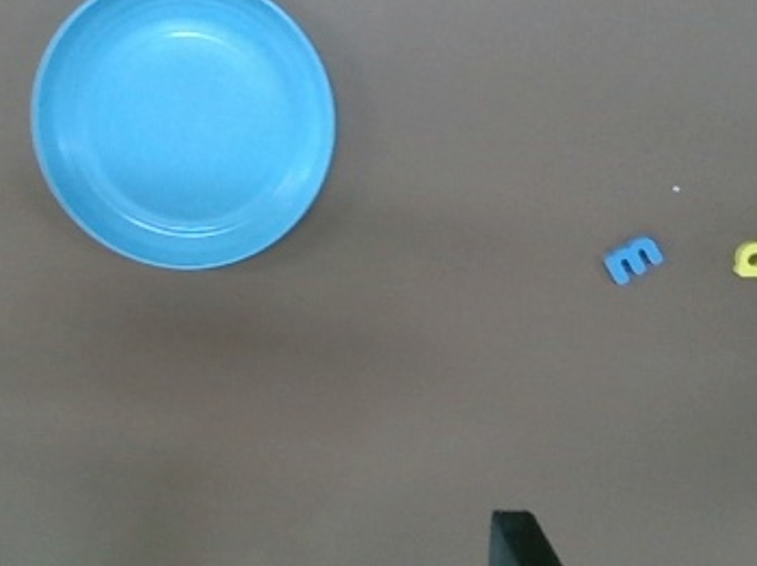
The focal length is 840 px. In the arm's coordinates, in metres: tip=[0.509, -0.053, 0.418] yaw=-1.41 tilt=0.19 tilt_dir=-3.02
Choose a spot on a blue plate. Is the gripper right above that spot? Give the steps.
Blue plate: at (182, 117)
Going straight down, the gripper lands at: (287, 136)
Gap right in the image ≈ -0.070 m
Gap up in the image ≈ 0.013 m
Image right, in the arm's axes = (cos(yaw), sin(yaw)) = (cos(-1.41), sin(-1.41)) = (0.160, -0.987)
Image up, in the arm's axes = (-sin(yaw), cos(yaw)) = (0.987, 0.160)
Move = gap right × image right + gap up × image up = -0.070 × (0.160, -0.987) + 0.013 × (0.987, 0.160) = (0.002, 0.071) m
Target = tip + move = (0.509, -0.053) + (0.002, 0.071) = (0.511, 0.018) m
Length of the move = √(0.002² + 0.071²) = 0.071 m
Lined up (within 0.02 m)? 0.071 ≥ 0.02, so no
